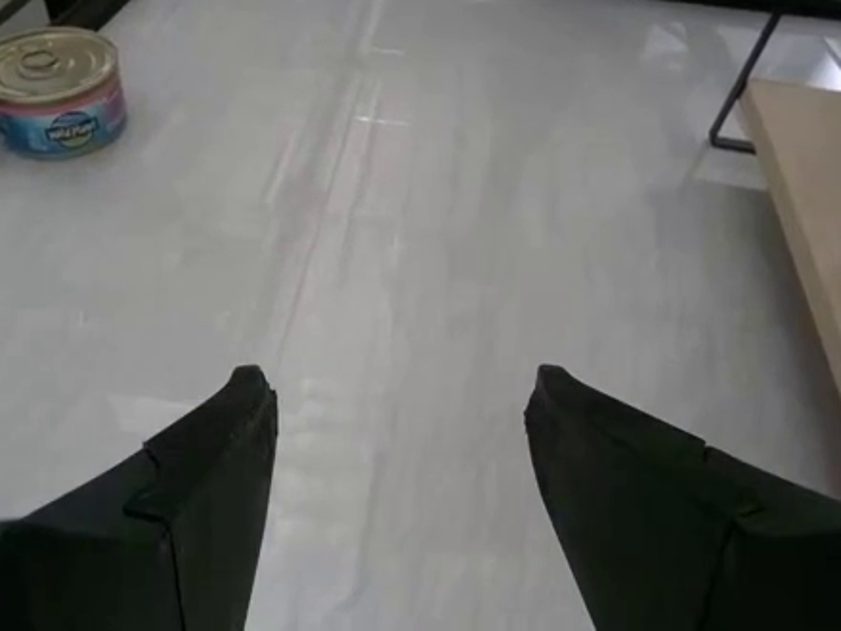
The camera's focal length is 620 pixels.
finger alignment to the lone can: left: 178 mm and up: 43 mm
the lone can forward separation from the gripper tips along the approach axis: 274 mm
